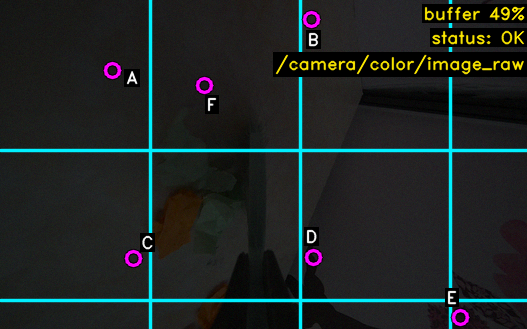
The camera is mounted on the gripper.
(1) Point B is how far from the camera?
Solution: ~8.8 inches
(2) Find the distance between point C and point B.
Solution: ~11.5 inches
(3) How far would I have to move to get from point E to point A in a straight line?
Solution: ~22.1 inches
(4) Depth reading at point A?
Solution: ~4.0 inches
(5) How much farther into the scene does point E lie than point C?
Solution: ~6.8 inches
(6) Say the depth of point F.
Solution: ~5.7 inches
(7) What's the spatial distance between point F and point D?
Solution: ~18.1 inches
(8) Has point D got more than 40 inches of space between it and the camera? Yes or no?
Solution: no
